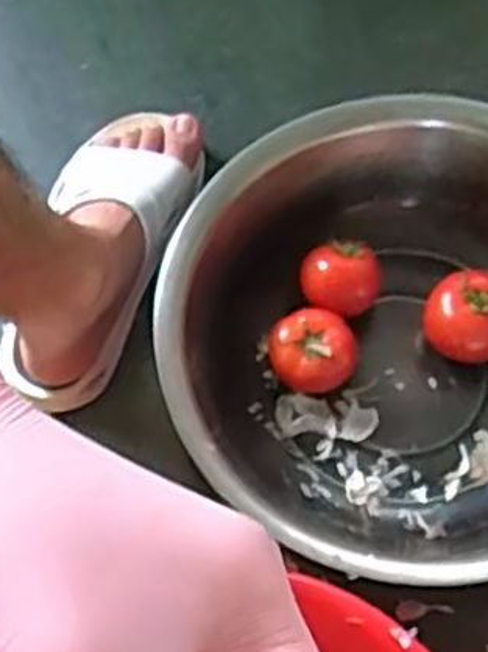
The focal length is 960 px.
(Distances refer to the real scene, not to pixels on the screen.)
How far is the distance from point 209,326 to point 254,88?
26.3cm

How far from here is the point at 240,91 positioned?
0.911m

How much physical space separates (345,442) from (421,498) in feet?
0.244

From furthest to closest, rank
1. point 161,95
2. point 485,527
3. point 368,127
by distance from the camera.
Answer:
point 161,95, point 368,127, point 485,527

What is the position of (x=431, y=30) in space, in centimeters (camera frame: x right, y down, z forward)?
(17.4, -27.3, 92.8)

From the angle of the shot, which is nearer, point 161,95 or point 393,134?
point 393,134

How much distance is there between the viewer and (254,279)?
0.793m

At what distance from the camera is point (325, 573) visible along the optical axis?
618 millimetres

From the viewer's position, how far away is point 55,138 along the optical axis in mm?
905

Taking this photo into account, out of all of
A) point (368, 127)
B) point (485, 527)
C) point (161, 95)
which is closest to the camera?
point (485, 527)

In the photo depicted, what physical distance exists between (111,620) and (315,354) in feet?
1.887

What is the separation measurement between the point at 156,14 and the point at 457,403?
48.1cm

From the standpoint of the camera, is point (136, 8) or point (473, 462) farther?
point (136, 8)

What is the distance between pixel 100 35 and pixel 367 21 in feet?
0.834

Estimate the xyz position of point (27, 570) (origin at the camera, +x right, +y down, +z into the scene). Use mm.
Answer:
(-42, 47, 181)

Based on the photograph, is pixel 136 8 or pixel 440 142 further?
pixel 136 8

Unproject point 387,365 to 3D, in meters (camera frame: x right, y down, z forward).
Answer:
(0.117, 0.033, 0.790)

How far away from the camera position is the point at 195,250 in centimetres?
75.1

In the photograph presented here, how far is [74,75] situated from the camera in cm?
94.0

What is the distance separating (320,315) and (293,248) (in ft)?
0.222

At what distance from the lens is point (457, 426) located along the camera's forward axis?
2.544 ft

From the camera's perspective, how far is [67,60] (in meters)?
0.947

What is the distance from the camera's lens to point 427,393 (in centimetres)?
78.7
